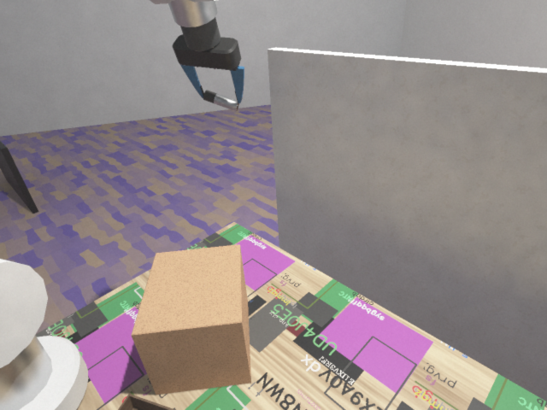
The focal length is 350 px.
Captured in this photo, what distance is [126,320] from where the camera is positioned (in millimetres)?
458

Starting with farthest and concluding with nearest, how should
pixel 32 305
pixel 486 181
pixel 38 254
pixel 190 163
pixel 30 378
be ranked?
pixel 190 163 > pixel 38 254 > pixel 486 181 > pixel 30 378 > pixel 32 305

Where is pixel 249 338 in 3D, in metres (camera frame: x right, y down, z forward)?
(-0.029, 0.164, 0.424)

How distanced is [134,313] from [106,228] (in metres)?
1.55

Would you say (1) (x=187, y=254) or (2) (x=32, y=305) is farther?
(1) (x=187, y=254)

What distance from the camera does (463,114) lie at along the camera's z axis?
1.322 feet

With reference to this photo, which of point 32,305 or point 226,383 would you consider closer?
point 32,305

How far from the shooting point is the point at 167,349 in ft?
1.09

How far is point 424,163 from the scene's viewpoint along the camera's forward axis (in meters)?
0.46

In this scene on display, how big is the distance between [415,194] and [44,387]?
19.52 inches

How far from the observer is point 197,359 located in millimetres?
345

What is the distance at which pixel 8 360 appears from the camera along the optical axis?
293 mm

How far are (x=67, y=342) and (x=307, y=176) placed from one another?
0.43 m

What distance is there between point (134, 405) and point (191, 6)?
520 mm

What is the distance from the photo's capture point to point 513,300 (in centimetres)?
45.3

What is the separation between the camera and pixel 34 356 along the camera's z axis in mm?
336

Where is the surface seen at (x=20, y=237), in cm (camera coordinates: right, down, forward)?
(-132.5, 17.3, 181.5)

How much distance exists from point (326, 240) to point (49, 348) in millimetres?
462

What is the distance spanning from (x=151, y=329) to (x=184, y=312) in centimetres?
3.2

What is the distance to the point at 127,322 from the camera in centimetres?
45.6

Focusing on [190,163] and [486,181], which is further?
[190,163]

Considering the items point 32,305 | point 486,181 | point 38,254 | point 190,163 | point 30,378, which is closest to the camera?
point 32,305

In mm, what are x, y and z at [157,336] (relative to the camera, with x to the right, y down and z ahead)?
(-108, 123, 322)
